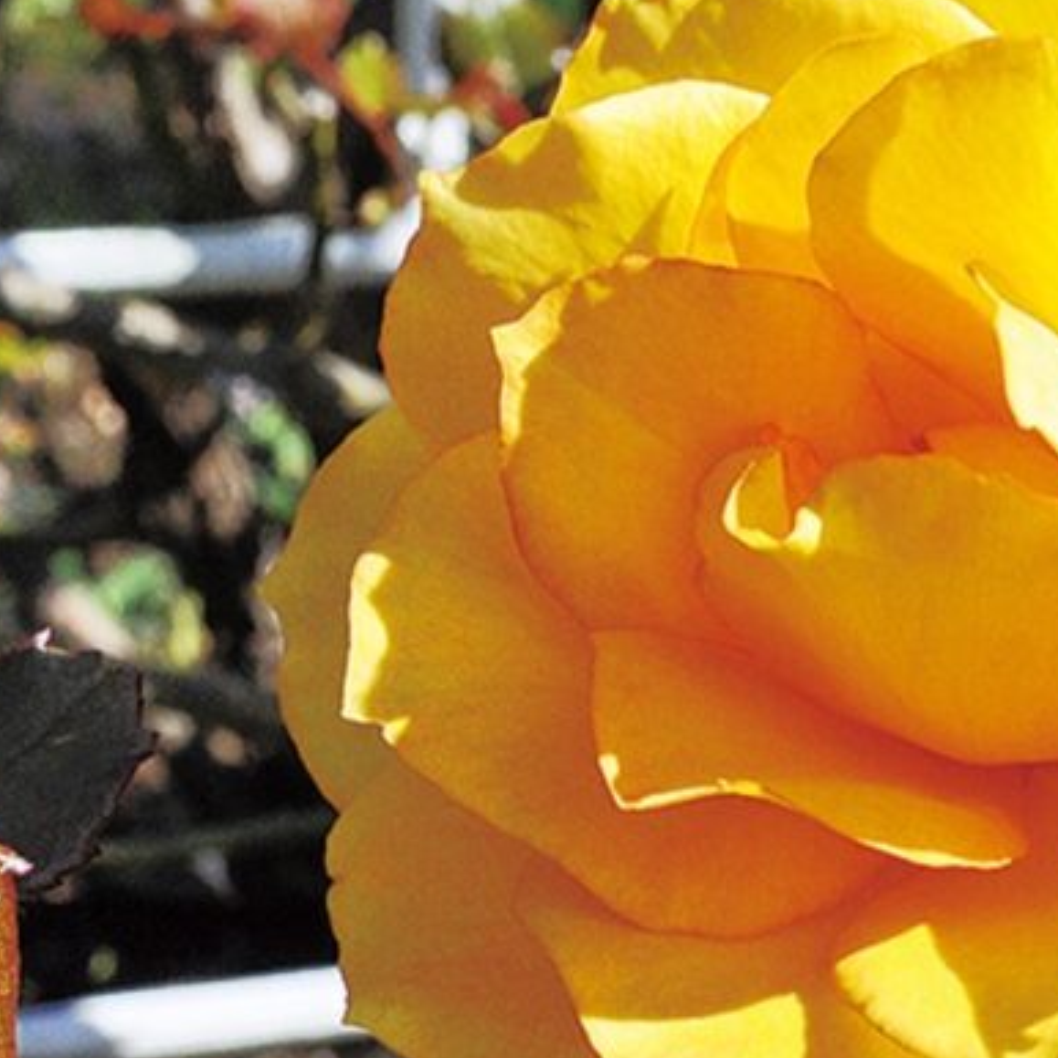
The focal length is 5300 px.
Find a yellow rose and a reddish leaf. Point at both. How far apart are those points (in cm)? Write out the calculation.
Yellow rose: pixel (1053, 601), depth ≈ 34.4 cm
Reddish leaf: pixel (42, 752), depth ≈ 36.2 cm
Gap in the image plane ≈ 6.9 cm
Depth gap = 36.2 − 34.4 = 1.8 cm
Total distance = √(gap in the image plane² + depth gap²) = √(6.9² + 1.8²) = 7.1 cm
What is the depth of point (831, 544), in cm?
34.0
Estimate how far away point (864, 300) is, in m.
0.356
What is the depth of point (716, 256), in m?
0.360
